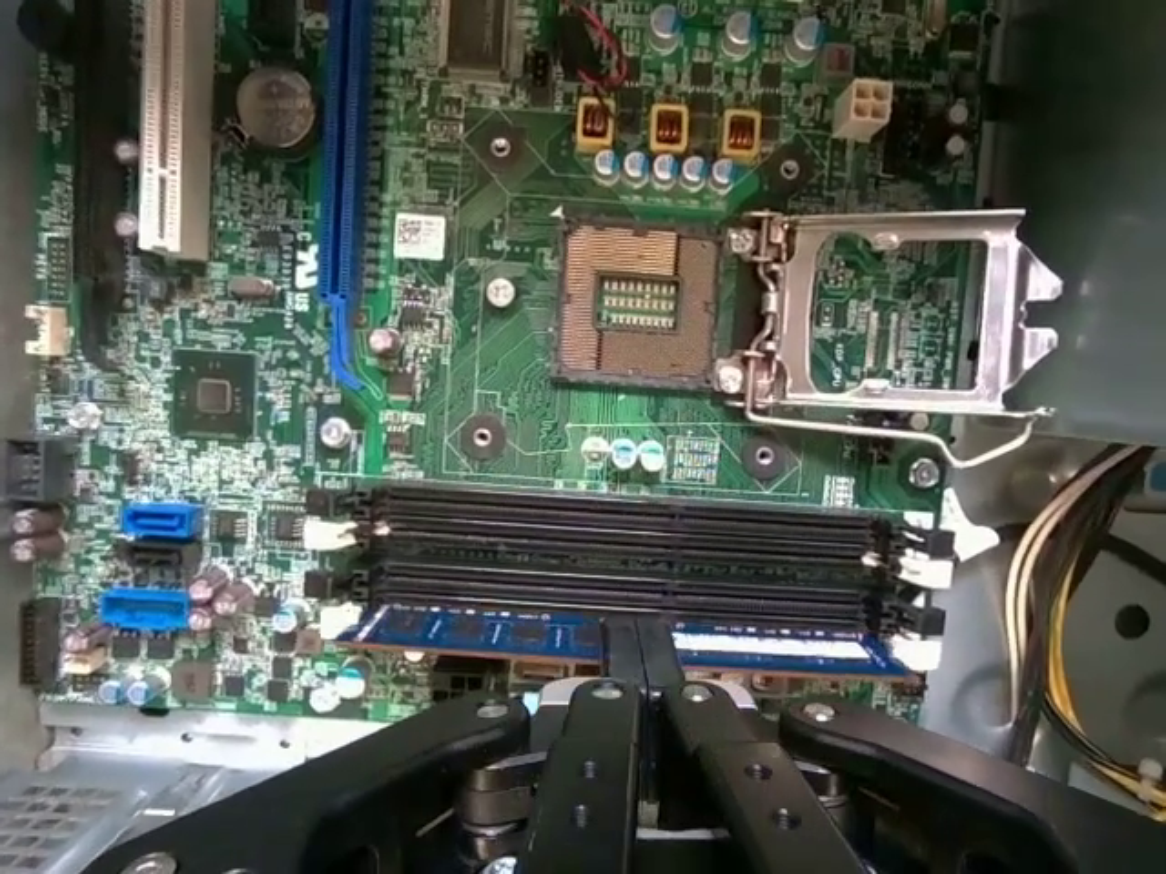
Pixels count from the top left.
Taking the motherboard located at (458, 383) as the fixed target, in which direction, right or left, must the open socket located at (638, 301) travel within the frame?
left
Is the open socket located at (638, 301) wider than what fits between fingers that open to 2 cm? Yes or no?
Yes
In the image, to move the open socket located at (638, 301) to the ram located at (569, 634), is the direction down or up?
down
